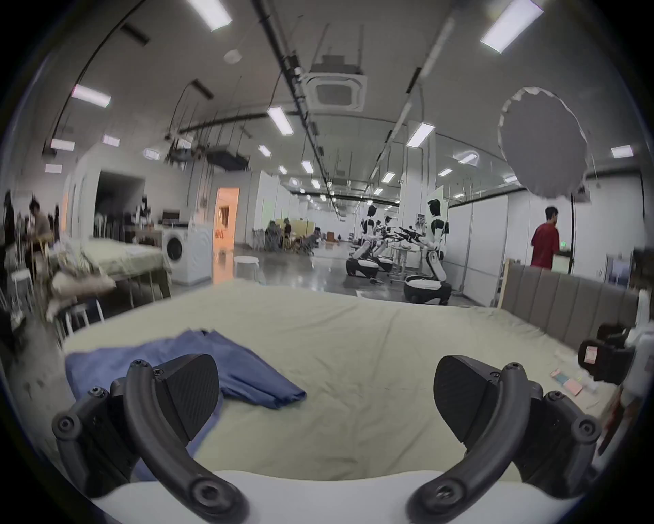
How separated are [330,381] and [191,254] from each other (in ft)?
8.461

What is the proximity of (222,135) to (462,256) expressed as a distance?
9154 millimetres

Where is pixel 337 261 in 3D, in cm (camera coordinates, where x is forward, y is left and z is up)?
(633.1, -33.7, 3.4)

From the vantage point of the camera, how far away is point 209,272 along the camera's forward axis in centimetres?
266.6

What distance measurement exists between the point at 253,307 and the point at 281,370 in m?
0.438

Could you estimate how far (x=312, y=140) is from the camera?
5523 mm

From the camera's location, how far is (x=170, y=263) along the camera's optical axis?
2.149 m

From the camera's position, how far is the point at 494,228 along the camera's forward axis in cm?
226.4

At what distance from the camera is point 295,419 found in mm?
282

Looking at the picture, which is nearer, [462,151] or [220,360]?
[220,360]

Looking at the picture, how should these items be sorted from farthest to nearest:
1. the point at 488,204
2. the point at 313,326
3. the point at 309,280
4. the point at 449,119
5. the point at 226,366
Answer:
the point at 449,119 → the point at 309,280 → the point at 488,204 → the point at 313,326 → the point at 226,366

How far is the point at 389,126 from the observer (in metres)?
5.836

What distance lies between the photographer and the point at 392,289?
10.943 ft

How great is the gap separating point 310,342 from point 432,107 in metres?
7.046

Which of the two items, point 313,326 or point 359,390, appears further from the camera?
point 313,326

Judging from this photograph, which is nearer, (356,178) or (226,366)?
(226,366)

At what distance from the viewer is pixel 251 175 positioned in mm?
6818

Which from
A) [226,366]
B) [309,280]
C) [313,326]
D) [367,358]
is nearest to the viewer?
[226,366]

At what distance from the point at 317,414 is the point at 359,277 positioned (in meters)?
4.005

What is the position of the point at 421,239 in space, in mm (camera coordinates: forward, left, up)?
(2400, -1276, 312)

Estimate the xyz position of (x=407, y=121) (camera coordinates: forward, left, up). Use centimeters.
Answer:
(533.4, -288.6, 503.0)

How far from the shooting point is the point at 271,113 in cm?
333.1

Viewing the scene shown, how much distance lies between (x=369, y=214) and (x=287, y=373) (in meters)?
4.053
